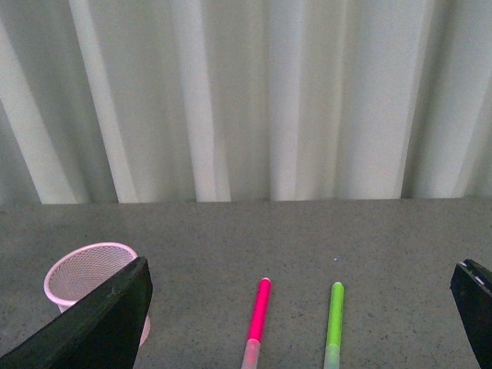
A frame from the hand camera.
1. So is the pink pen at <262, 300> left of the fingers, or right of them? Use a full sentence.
To center on the pink pen at <262, 300>, the arm must translate left.
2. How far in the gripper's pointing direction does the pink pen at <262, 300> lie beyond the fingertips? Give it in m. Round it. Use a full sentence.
The forward distance from the fingertips along the gripper's axis to the pink pen at <262, 300> is 0.25 meters.
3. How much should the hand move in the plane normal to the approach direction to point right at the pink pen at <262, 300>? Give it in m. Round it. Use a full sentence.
The in-plane displacement from the gripper axis to the pink pen at <262, 300> amounts to 0.01 meters to the left and 0.28 meters down.
